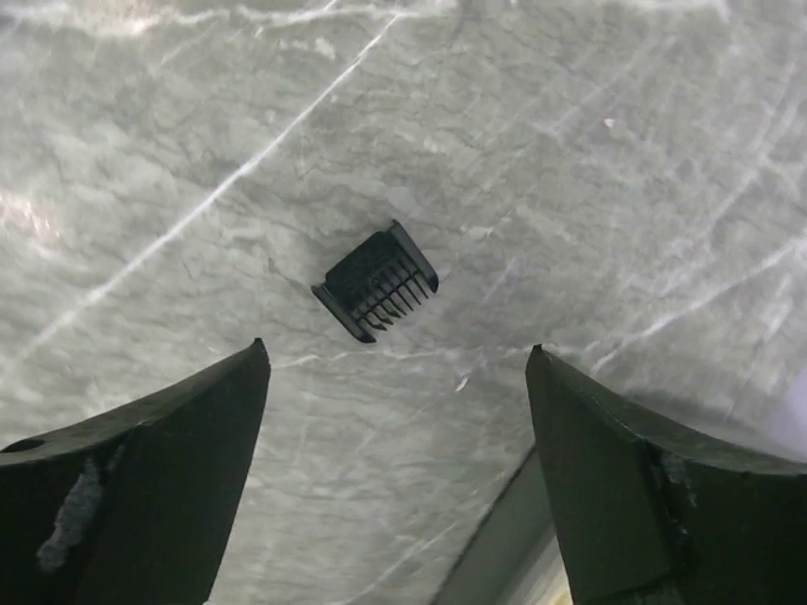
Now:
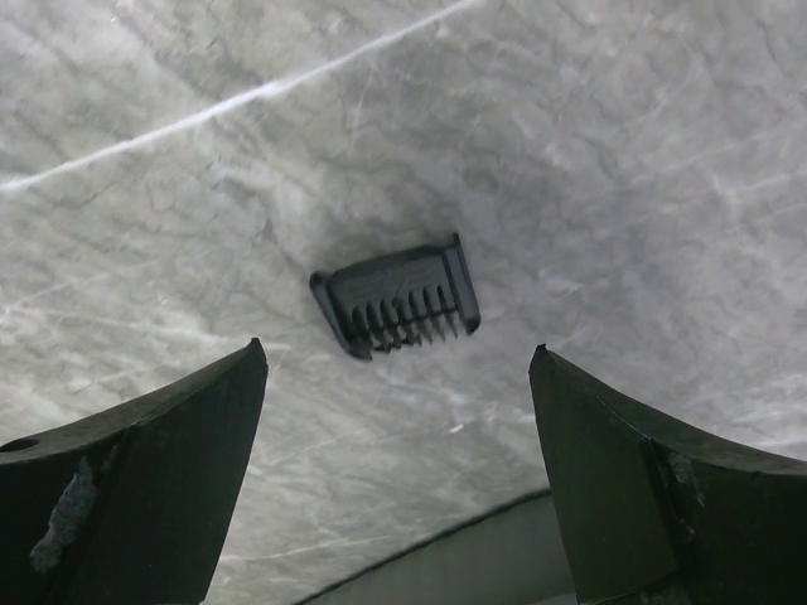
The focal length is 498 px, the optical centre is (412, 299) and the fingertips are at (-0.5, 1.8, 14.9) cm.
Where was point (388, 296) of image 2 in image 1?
[368, 280]
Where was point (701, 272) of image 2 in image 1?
[564, 188]
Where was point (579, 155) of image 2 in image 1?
[446, 140]
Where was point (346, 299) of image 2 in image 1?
[341, 295]
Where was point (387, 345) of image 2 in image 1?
[383, 322]
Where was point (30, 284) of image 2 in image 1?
[116, 372]
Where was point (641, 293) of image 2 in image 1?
[534, 217]
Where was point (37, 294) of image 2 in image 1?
[122, 380]
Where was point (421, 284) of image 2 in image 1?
[386, 262]
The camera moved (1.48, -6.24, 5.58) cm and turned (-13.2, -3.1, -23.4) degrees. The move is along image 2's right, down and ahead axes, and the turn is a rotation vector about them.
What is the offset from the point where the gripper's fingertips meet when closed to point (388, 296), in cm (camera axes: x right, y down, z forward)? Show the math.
In image 1: (368, 280)
Lens distortion: small
Corrected for the turn = (368, 280) rotated by (13.2, 3.1, 23.4) degrees = (429, 154)
Parallax in y = 154 − 296 = -142 px
Pixels from centre = 154 − 299 = -145 px
Depth = (focal length × move down − pixels from centre × move ahead) ÷ parallax = (498 × (-6.24) − (-145) × 5.58) ÷ (-142) = (-3107.52 − (-809.1)) ÷ (-142) = -2298.42 ÷ (-142) = 16.2 cm
Right of the camera = (x − centre x) × depth ÷ focal length = (388 − 412) × 16.2 ÷ 498 = -0.8 cm
Down from the camera = (y − centre y) × depth ÷ focal length = (296 − 299) × 16.2 ÷ 498 = -0.1 cm
From the fingertips = (right, down, depth) − fingertips = (-0.8, -0.1, 16.2) − (-0.5, 1.8, 14.9) = (-0.3, -1.9, 1.3) cm
Is that point where the fingertips would close? no
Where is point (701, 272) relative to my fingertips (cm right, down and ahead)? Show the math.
In image 1: (564, 188)
Lens distortion: small
Corrected for the turn = (564, 188) rotated by (13.2, 3.1, 23.4) degrees = (664, 143)
Parallax in y = 143 − 272 = -129 px
Pixels from centre = 143 − 299 = -156 px
Depth = (focal length × move down − pixels from centre × move ahead) ÷ parallax = (498 × (-6.24) − (-156) × 5.58) ÷ (-129) = (-3107.52 − (-870.48)) ÷ (-129) = -2237.04 ÷ (-129) = 17.3 cm
Right of the camera = (x − centre x) × depth ÷ focal length = (701 − 412) × 17.3 ÷ 498 = 10.0 cm
Down from the camera = (y − centre y) × depth ÷ focal length = (272 − 299) × 17.3 ÷ 498 = -0.9 cm
From the fingertips = (right, down, depth) − fingertips = (10.0, -0.9, 17.3) − (-0.5, 1.8, 14.9) = (10.5, -2.7, 2.4) cm
Is that point where the fingertips would close? no
